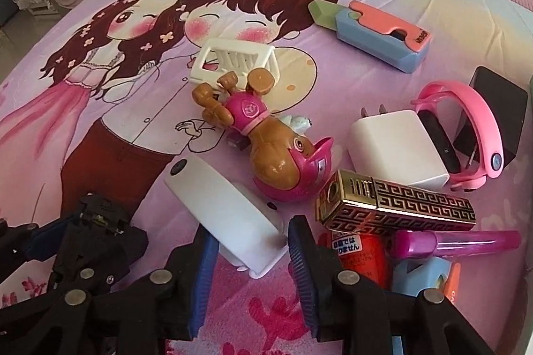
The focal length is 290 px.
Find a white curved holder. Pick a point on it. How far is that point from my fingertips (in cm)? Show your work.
Where the fingertips would meet: pixel (252, 227), depth: about 12.9 cm
White curved holder: pixel (248, 230), depth: about 10.7 cm
Ahead = object depth - fingertip depth = 10.7 - 12.9 = -2.2 cm
Right of the fingertips: about -0.2 cm
Down from the fingertips: about -0.5 cm
Distance = sqrt(ahead^2 + right^2 + down^2) = sqrt((-2.2)^2 + (-0.2)^2 + (-0.5)^2) = 2.3 cm
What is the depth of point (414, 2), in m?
0.211
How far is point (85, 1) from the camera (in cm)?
36.0
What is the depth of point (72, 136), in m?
0.201
